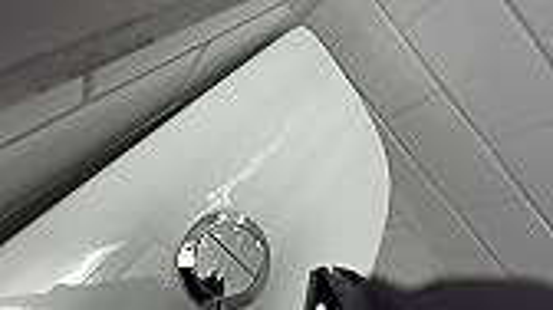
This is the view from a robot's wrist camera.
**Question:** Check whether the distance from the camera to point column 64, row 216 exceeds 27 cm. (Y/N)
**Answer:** N

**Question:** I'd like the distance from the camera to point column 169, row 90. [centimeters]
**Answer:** 20.4 cm

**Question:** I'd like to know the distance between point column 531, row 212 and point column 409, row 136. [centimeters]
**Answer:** 15.3 cm

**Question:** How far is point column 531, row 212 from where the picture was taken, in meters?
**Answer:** 0.326 m

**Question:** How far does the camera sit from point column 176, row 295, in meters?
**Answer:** 0.165 m

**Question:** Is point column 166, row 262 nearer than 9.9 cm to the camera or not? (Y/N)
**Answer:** N

